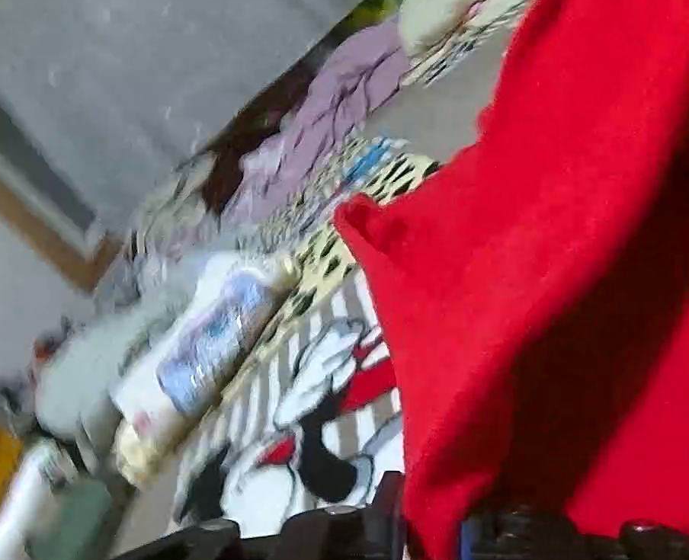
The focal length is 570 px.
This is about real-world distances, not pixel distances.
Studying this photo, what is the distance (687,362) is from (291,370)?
0.903 feet

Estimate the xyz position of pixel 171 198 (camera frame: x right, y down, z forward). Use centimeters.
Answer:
(-51.3, -24.8, 162.3)

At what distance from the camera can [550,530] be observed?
88mm

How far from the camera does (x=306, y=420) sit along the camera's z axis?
0.29 m

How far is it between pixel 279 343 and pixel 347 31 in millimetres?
1547

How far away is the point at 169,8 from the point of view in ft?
5.34

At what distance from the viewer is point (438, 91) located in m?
0.79

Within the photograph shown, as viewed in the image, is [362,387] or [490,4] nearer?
[362,387]

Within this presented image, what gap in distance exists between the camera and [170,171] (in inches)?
68.81

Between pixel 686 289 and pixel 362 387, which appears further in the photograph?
pixel 362 387

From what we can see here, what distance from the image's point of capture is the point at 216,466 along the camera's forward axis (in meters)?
0.36

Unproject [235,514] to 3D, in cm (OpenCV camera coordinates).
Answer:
(-6.1, 12.1, 27.7)

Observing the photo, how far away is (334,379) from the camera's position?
29.9 centimetres

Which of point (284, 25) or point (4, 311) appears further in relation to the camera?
point (4, 311)

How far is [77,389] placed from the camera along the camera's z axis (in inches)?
34.27

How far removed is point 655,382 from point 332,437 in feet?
0.51

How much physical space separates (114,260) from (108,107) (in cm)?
54.1
